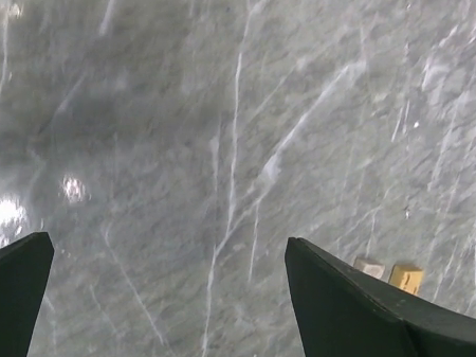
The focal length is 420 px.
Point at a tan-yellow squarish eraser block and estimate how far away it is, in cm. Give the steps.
Position in the image: (407, 277)
Edge pixels: (392, 271), (420, 282)
Span in pixels = sqrt((420 - 392)^2 + (282 - 271)^2) = 30 px
Physical span ≈ 2.4 cm
Depth = focal length * physical span / span in pixels = 420 * 2.4 / 30 = 33.6 cm
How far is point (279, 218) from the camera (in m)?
0.282
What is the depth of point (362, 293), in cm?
9.1
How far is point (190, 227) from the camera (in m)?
0.260
